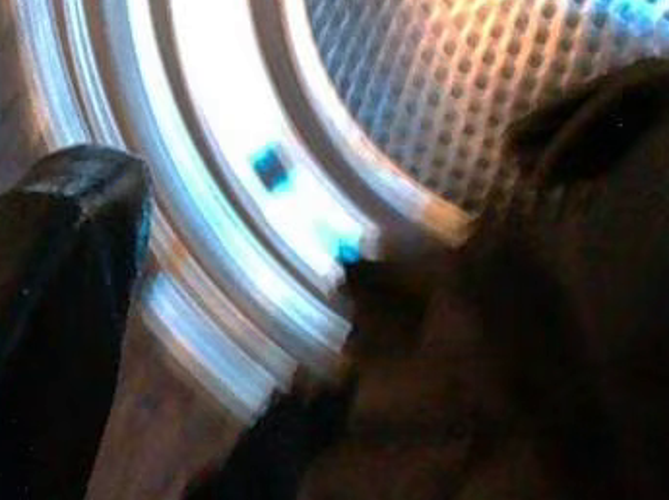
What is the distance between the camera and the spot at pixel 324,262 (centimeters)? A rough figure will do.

47 cm.

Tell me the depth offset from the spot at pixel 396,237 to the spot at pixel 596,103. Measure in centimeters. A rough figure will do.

-34 cm.

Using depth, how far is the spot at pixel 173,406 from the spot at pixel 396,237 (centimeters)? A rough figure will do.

16 cm.

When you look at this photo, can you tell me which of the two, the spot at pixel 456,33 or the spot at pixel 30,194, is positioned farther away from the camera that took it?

The spot at pixel 456,33.

